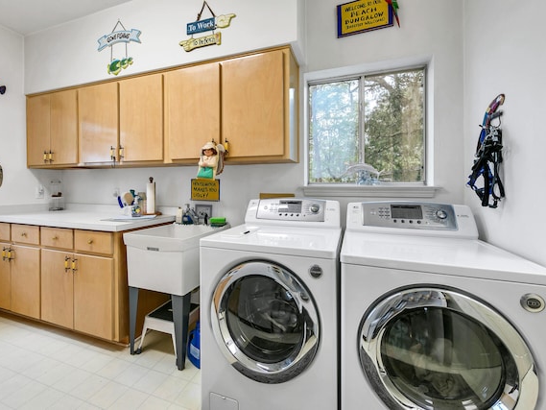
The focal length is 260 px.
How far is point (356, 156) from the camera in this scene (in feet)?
6.55

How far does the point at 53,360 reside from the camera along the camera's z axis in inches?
69.3

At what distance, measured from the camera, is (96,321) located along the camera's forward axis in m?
1.85

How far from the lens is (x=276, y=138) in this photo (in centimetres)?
170

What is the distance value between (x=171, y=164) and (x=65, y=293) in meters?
1.29

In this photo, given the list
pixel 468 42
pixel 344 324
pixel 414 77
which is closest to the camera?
pixel 344 324

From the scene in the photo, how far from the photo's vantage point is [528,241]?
1.01 meters

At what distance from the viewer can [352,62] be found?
1848 millimetres

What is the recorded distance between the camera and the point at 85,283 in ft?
6.17

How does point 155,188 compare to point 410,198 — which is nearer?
point 410,198

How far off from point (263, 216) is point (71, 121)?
211 cm

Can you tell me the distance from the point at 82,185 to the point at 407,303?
10.8ft

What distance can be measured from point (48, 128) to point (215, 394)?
287 cm

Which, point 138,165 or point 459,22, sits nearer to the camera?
point 459,22

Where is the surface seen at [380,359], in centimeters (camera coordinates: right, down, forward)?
(41, 59, 98)

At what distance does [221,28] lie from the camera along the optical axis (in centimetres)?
182

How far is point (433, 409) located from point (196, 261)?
142 centimetres

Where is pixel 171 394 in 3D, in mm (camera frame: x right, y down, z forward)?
(-601, 1116, 1502)

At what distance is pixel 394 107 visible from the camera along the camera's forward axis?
191 centimetres

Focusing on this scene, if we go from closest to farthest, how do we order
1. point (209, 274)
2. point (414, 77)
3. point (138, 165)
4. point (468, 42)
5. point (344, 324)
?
1. point (344, 324)
2. point (209, 274)
3. point (468, 42)
4. point (414, 77)
5. point (138, 165)

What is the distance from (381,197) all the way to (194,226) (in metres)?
1.50

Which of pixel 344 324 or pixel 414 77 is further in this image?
pixel 414 77

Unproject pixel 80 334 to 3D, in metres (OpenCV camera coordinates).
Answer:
(-1.58, 1.06, 2.07)
